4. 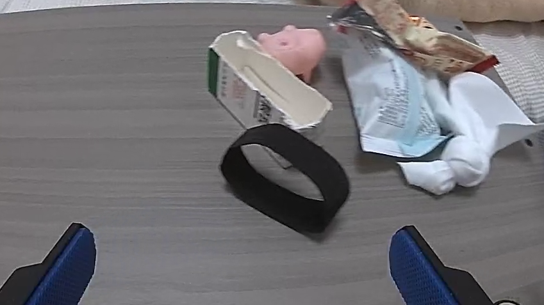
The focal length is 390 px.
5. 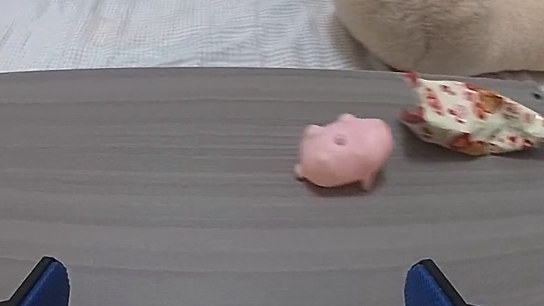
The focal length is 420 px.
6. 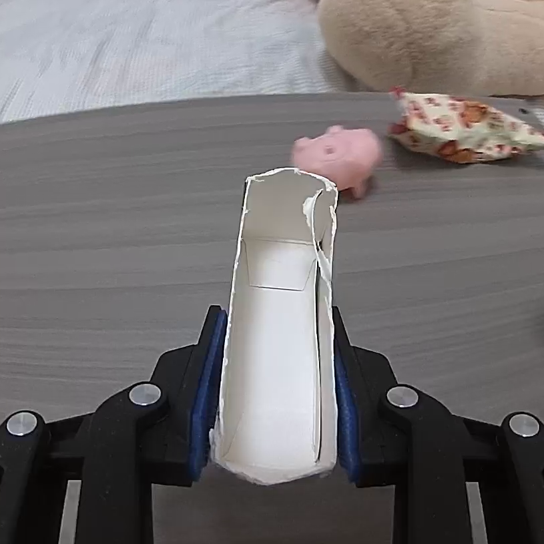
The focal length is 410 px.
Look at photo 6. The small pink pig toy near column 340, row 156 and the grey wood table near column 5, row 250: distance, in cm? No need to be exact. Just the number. 19
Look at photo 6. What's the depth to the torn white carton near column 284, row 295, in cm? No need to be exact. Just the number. 10
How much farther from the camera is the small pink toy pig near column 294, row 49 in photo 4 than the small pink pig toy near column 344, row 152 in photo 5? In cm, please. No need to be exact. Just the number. 5
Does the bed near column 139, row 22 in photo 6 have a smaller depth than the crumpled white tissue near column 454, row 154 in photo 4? No
